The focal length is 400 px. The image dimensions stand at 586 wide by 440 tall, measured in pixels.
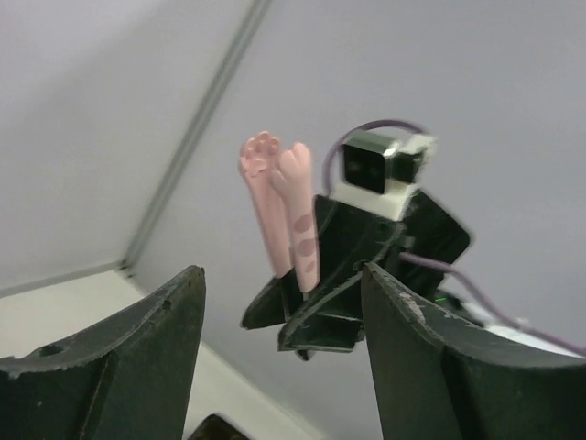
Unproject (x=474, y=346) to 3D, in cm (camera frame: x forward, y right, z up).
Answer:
(7.2, 3.3, -2.3)

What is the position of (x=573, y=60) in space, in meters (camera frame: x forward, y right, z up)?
(0.667, 0.472, 0.269)

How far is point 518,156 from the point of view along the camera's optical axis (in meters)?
0.70

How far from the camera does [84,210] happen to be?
75.5 centimetres

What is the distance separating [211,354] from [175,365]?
766 mm

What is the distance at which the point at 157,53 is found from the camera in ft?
2.25

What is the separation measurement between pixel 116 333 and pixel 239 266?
0.82 m

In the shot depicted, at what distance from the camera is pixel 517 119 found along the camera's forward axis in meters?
0.70

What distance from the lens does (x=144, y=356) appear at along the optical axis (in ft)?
0.27

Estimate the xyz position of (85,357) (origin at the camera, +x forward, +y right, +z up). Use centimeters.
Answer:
(6.6, -3.5, -2.4)

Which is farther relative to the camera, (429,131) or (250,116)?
(250,116)

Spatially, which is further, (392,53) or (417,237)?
(392,53)

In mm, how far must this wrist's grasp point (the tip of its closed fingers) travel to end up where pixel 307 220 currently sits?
71

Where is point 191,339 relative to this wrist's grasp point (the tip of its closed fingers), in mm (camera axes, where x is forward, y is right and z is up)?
(-25, -28, -19)

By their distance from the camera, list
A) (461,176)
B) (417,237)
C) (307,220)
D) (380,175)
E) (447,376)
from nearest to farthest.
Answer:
(447,376) < (307,220) < (380,175) < (417,237) < (461,176)

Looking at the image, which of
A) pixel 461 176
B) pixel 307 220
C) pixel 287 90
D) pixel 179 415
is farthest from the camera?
pixel 287 90

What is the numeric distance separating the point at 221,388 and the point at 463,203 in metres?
0.58

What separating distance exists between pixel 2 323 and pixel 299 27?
0.76 meters

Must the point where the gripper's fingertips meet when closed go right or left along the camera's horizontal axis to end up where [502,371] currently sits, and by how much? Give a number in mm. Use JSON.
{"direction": "right", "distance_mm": 32}

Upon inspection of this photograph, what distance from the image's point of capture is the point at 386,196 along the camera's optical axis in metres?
0.31

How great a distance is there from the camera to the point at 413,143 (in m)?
0.31

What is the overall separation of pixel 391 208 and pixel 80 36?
0.51m

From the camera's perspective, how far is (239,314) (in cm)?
90.3

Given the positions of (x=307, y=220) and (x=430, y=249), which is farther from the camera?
(x=430, y=249)

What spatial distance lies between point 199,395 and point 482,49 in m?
0.80

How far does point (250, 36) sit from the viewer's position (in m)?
0.84

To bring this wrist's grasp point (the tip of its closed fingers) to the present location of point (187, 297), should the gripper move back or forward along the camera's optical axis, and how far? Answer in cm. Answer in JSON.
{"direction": "back", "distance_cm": 3.0}
